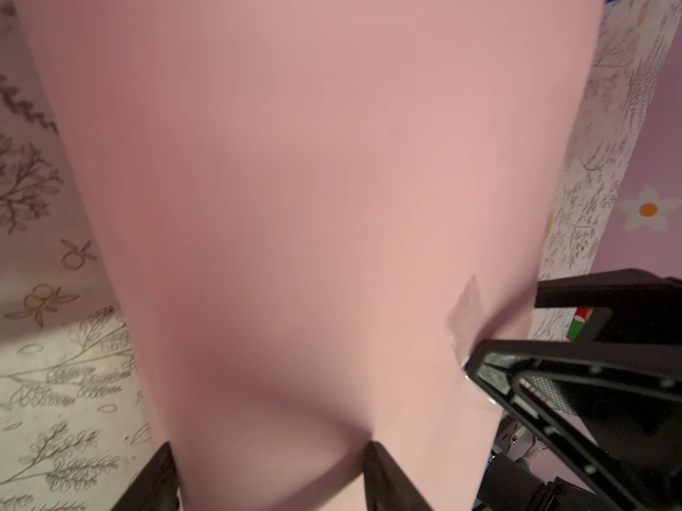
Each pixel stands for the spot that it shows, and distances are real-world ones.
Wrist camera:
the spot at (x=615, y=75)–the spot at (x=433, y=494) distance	431 mm
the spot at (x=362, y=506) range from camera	109 mm
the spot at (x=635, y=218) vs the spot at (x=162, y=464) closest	The spot at (x=162, y=464)
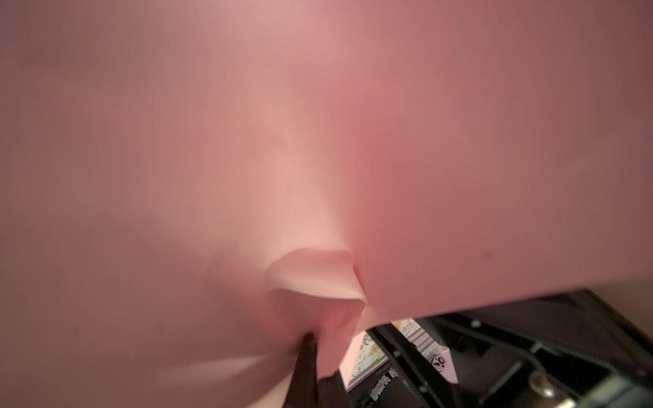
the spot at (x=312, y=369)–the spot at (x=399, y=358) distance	47 mm
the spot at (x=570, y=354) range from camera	68 mm
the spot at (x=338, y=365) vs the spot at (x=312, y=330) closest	The spot at (x=338, y=365)
